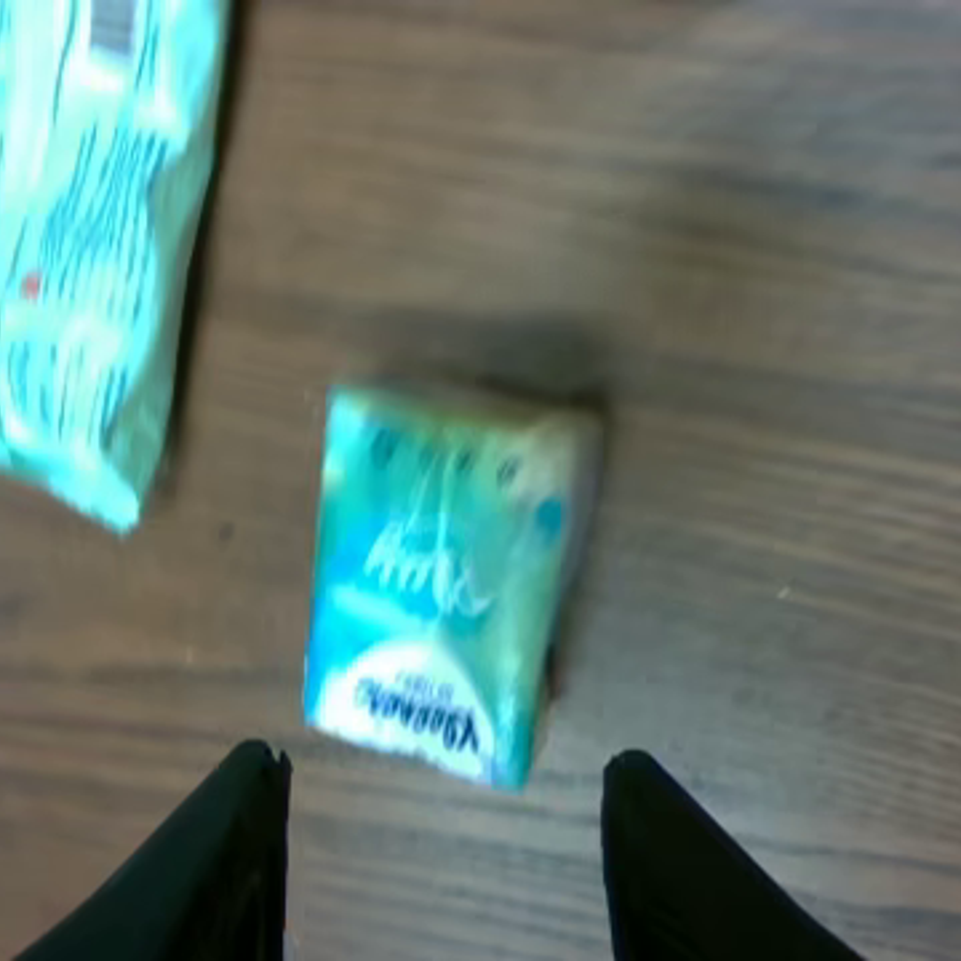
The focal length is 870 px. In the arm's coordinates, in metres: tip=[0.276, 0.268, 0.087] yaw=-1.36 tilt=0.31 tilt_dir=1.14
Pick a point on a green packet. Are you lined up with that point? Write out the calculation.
Green packet: pixel (455, 468)
Spot straight below the gripper: (543, 618)
Gap right in the picture ≈ -0.015 m
Gap up in the picture ≈ 0.025 m
Picture right, in the arm's axes = (cos(yaw), sin(yaw)) = (cos(-1.36), sin(-1.36)) = (0.209, -0.978)
Picture up, in the arm's axes = (-sin(yaw), cos(yaw)) = (0.978, 0.209)
Move = gap right · picture right + gap up · picture up = -0.015 · (0.209, -0.978) + 0.025 · (0.978, 0.209) = (0.021, 0.020) m
Target = tip + move = (0.276, 0.268) + (0.021, 0.020) = (0.297, 0.288) m
Distance to move = √(0.021² + 0.020²) = 0.029 m
Lined up (within 0.02 m)? 0.029 ≥ 0.02, so no
